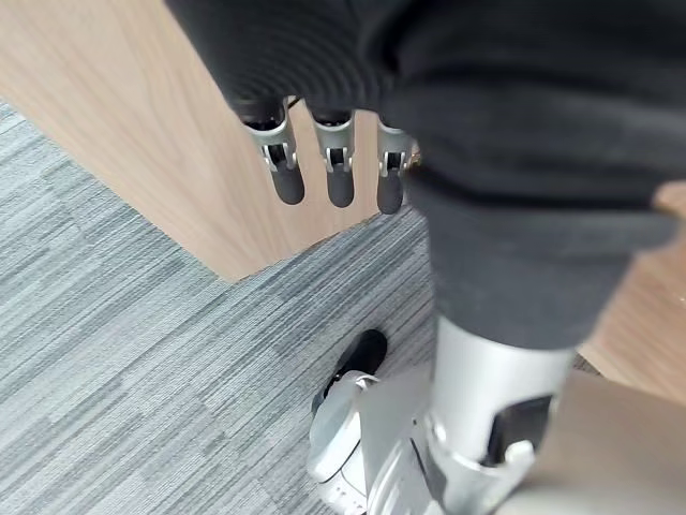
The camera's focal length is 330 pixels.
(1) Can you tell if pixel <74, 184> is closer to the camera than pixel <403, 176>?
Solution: no
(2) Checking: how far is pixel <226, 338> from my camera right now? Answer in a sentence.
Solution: I'd say 593 millimetres.
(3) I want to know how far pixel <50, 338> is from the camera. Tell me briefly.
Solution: Approximately 586 millimetres.
